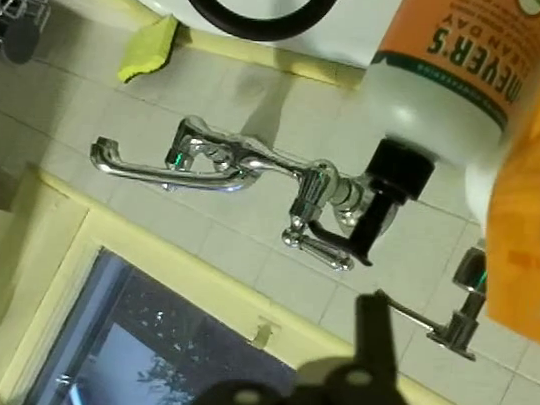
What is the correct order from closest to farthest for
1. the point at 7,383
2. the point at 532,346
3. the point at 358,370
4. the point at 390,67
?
the point at 358,370 → the point at 390,67 → the point at 532,346 → the point at 7,383

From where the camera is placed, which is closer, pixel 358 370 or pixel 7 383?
pixel 358 370

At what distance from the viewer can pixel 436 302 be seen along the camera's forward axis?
68.3 cm

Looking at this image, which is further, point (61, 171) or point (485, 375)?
point (61, 171)

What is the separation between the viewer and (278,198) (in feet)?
2.83

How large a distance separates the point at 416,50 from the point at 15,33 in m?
0.76

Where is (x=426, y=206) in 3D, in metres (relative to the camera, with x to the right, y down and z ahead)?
(0.158, 0.004, 0.728)

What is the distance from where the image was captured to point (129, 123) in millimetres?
1110

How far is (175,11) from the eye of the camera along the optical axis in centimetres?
103.9

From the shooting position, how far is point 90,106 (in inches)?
46.87

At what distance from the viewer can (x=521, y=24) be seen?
0.31 meters

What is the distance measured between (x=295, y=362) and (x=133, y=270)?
40.5cm

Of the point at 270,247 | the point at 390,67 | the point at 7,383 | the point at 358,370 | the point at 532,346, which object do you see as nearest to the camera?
the point at 358,370

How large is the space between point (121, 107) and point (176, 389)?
0.42 metres

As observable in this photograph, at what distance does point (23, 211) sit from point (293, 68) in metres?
0.56

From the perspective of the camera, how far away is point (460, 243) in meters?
0.69

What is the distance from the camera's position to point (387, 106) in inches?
12.63

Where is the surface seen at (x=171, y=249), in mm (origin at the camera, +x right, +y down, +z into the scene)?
(-126, 62, 964)

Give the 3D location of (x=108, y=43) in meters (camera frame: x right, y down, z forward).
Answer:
(-0.250, -0.248, 1.210)

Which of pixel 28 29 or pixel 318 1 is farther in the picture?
pixel 28 29

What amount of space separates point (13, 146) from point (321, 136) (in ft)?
2.20

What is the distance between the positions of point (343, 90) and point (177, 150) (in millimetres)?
201

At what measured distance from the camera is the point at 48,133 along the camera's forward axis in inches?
49.02
